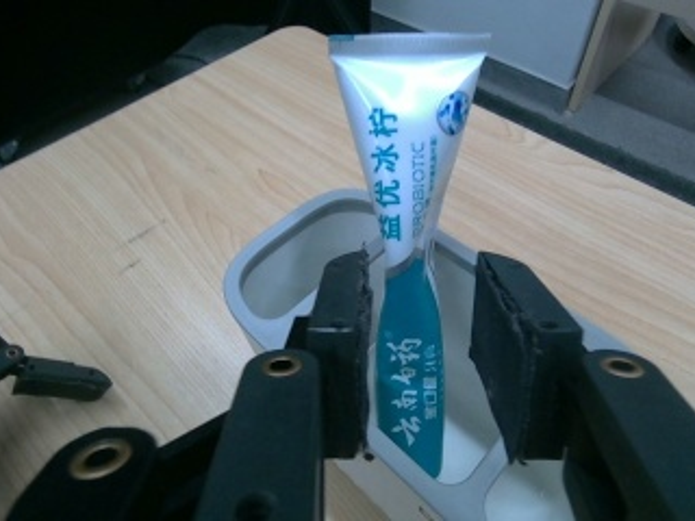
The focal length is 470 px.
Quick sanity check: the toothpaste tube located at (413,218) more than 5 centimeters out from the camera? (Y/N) Y
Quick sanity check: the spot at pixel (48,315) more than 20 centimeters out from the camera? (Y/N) Y
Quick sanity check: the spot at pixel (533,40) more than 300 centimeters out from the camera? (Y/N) N
